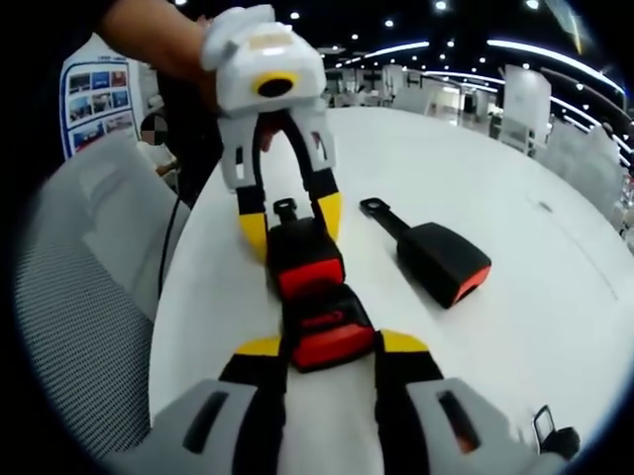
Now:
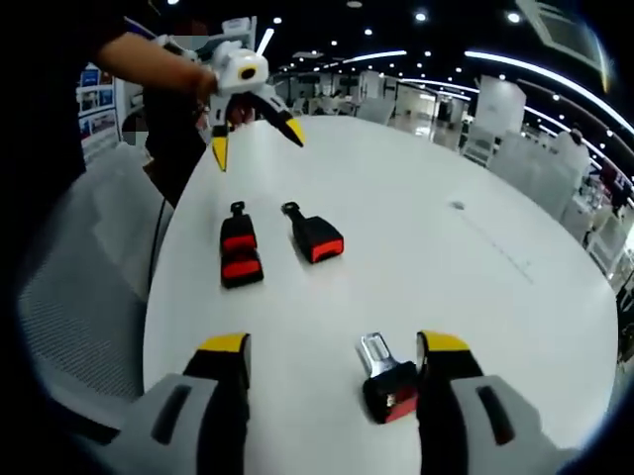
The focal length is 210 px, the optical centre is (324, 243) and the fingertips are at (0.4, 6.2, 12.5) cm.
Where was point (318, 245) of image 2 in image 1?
[465, 281]
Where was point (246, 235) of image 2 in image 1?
[325, 258]
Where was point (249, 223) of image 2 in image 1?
[324, 236]
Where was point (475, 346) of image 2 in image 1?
out of view
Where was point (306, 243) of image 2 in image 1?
[439, 275]
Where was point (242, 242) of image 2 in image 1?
[321, 273]
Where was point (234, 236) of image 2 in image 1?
[304, 261]
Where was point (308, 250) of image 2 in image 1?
[446, 286]
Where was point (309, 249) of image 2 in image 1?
[452, 286]
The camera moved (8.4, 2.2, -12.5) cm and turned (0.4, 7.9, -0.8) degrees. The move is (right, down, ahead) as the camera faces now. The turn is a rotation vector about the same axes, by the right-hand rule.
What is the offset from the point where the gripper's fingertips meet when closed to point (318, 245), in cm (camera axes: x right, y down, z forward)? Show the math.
In image 1: (465, 281)
Lens distortion: too large to triangulate
Depth by eye ≈ 25.1 cm
Right of the camera = (x − centre x) × depth ÷ focal length = (318 − 324) × 25.1 ÷ 210 = -0.7 cm
Down from the camera = (y − centre y) × depth ÷ focal length = (245 − 243) × 25.1 ÷ 210 = 0.2 cm
From the fingertips = (right, down, depth) − fingertips = (-0.7, 0.2, 25.1) − (0.4, 6.2, 12.5) = (-1.1, -6.0, 12.6) cm
Between the fingers? no
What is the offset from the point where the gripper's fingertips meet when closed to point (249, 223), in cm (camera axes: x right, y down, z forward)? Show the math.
In image 1: (324, 236)
Lens distortion: too large to triangulate
Depth by eye ≈ 28.2 cm
Right of the camera ≈ -10.6 cm
Down from the camera ≈ -2.8 cm
From the fingertips = (right, down, depth) − fingertips = (-10.6, -2.8, 28.2) − (0.4, 6.2, 12.5) = (-11.0, -9.0, 15.7) cm
Between the fingers? no
